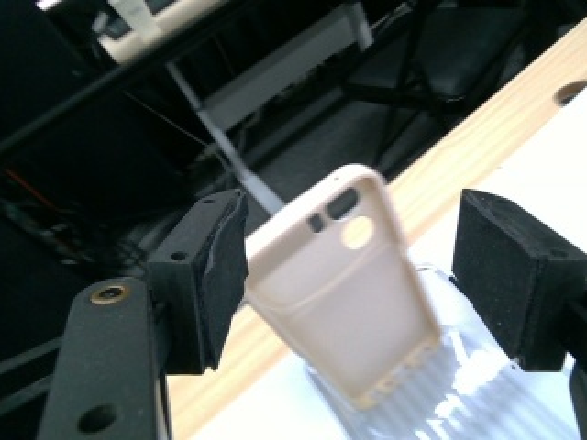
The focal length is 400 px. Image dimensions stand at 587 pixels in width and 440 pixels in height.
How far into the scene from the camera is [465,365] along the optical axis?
25.7cm

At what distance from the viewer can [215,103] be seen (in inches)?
59.57

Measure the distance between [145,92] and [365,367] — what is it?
5.016ft

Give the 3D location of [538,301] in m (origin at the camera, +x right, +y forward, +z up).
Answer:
(0.046, 0.071, -0.015)

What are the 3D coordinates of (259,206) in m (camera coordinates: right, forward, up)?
(-0.126, 1.547, 0.053)

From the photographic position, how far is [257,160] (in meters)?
1.793

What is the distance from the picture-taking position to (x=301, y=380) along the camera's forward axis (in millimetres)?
308

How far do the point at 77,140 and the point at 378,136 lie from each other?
1092 millimetres

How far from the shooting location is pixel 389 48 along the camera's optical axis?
1060mm

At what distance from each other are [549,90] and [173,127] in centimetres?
148.0

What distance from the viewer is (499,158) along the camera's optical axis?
0.386 m

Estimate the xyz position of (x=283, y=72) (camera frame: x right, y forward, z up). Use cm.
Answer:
(-3.7, 158.5, 58.5)

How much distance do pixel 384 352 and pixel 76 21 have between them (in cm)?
144.1

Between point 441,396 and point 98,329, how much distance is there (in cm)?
24.7

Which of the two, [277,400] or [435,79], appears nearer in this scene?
[277,400]

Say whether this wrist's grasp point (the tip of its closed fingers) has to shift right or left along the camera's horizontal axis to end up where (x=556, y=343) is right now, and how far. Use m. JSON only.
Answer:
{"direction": "right", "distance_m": 0.033}

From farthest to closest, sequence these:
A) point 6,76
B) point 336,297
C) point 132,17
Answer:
point 6,76
point 132,17
point 336,297

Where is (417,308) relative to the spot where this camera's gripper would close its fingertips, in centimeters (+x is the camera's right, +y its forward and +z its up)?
(6.0, 13.6, -4.9)

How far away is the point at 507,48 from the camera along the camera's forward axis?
89.9 centimetres

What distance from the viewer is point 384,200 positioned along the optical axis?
18.4cm

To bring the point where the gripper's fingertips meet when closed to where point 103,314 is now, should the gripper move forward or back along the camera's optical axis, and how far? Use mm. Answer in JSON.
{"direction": "back", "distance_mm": 45}

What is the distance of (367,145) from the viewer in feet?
4.997

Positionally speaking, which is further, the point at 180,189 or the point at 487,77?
the point at 180,189

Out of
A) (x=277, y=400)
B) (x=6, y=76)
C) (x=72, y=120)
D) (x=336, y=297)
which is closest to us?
(x=336, y=297)

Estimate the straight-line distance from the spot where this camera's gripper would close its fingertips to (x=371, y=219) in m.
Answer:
0.089

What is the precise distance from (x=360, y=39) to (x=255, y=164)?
68.1 centimetres

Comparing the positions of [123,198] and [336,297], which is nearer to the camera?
[336,297]
